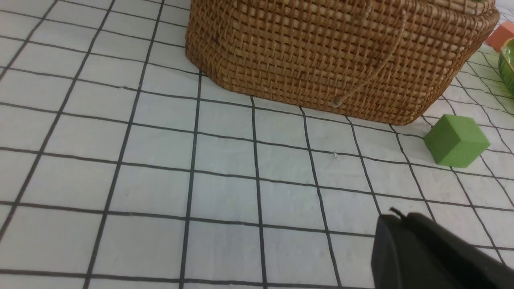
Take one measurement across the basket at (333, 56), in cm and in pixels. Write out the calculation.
Actual size ~ 24.1 cm
Edge pixels: (192, 62), (464, 62)
Apparent size = 464 - 192 = 272 px
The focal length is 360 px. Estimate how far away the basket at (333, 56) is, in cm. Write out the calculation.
Distance = focal length * actual size / apparent size = 360 * 24.1 / 272 = 31.9 cm
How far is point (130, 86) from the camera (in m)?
0.29
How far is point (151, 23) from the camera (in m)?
0.36
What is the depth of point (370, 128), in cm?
33.7
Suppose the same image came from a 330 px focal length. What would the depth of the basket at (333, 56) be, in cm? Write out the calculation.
Distance = focal length * actual size / apparent size = 330 * 24.1 / 272 = 29.2 cm
